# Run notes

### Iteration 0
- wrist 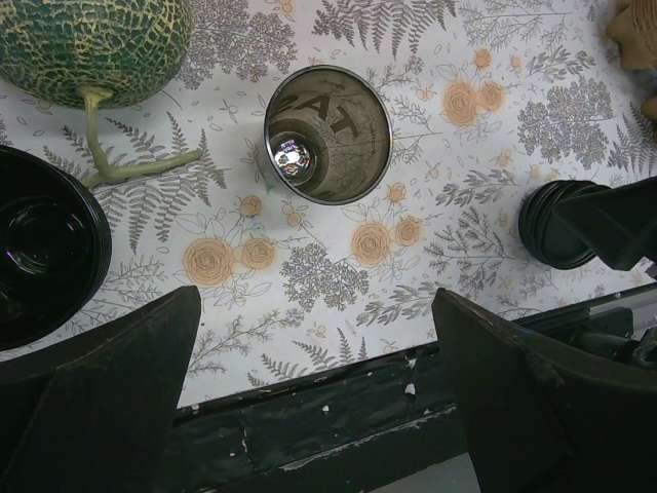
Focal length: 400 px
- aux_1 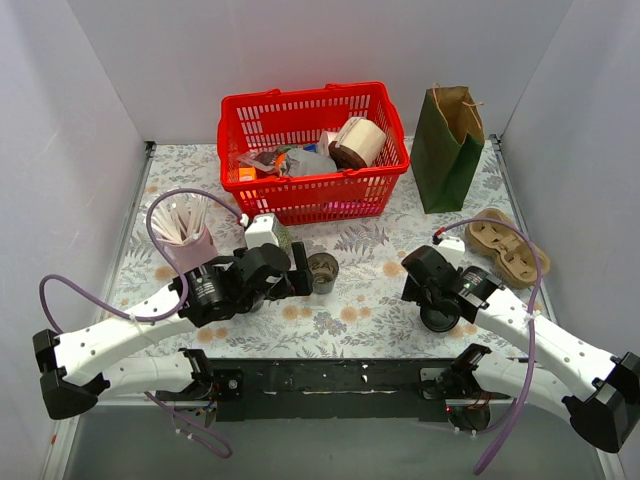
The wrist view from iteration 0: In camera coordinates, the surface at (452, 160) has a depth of 40.4 cm.

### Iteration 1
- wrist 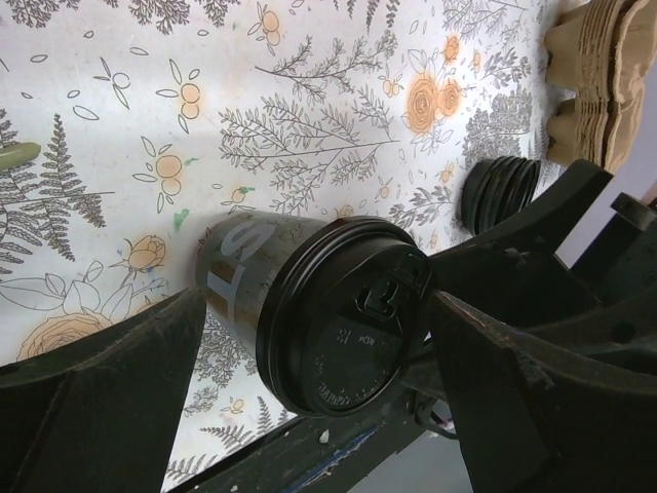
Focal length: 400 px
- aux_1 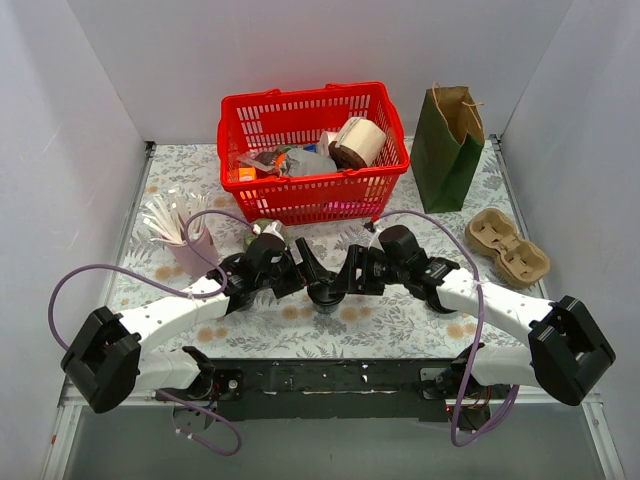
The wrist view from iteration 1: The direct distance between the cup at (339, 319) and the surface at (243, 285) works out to 4.5 cm.
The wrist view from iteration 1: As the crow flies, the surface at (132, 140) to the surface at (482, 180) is 31.4 cm.
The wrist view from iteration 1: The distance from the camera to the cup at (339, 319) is 14.9 cm.
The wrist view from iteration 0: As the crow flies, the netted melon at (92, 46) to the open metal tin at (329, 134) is 18.2 cm.
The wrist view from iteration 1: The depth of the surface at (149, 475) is 10.1 cm.
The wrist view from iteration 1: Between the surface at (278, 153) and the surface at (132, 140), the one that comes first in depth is the surface at (132, 140).
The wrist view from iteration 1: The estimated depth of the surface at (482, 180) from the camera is 38.2 cm.
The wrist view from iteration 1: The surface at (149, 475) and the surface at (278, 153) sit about 17.8 cm from each other.
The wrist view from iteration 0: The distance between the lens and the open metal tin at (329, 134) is 33.5 cm.
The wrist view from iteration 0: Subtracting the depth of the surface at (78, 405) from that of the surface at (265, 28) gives 25.5 cm.
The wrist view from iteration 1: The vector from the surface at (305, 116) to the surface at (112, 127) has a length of 11.1 cm.
